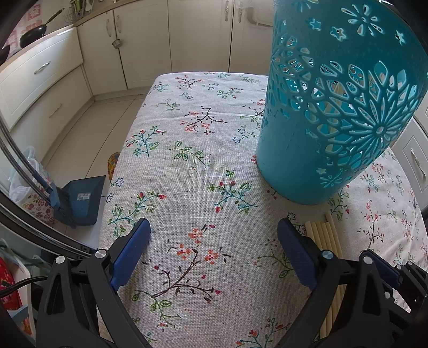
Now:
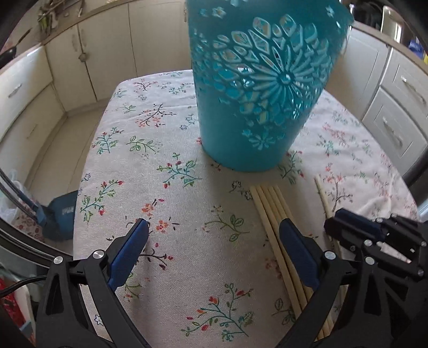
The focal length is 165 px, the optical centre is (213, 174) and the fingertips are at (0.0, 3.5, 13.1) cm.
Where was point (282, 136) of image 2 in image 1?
[349, 177]
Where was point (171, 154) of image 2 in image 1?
[223, 171]
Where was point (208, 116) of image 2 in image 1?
[280, 141]
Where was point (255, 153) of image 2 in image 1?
[318, 189]
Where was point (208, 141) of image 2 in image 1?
[270, 165]
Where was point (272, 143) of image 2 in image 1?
[337, 183]
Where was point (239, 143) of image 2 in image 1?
[307, 177]
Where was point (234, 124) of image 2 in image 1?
[311, 159]
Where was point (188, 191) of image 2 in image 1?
[242, 219]
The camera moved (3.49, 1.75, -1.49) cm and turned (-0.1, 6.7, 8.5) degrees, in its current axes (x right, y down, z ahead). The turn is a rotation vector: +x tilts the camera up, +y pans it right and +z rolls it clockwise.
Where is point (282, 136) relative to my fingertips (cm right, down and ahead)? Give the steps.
In image 1: (349, 177)
Lens distortion: too large to triangulate
Depth ≈ 11.7 cm
Right of the camera ≈ 5.3 cm
Down from the camera ≈ -2.9 cm
Offset = (right, down, depth) - fingertips = (5.3, -2.9, 11.7) - (0.0, 3.5, 13.1) = (5.3, -6.4, -1.4) cm
Between the fingers? no
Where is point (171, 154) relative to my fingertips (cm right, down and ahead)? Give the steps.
In image 1: (223, 171)
Lens distortion: small
Corrected for the turn = (223, 171) rotated by (0.1, -6.7, -8.5) degrees = (203, 171)
Shift in x = 203 - 171 = 32 px
Pixels from centre = 203 - 213 = -10 px
Depth = (focal length · move right - pixels from centre · move ahead) / shift = (165 · 3.49 - (-10) · (-1.49)) / 32 = (575.85 - 14.9) / 32 = 560.95 / 32 = 17.5 cm
Right of the camera = (x - centre x) · depth / focal length = (171 - 213) · 17.5 / 165 = -4.5 cm
Down from the camera = (y - centre y) · depth / focal length = (154 - 174) · 17.5 / 165 = -2.1 cm
Offset = (right, down, depth) - fingertips = (-4.5, -2.1, 17.5) - (0.0, 3.5, 13.1) = (-4.5, -5.6, 4.4) cm
Between the fingers? no
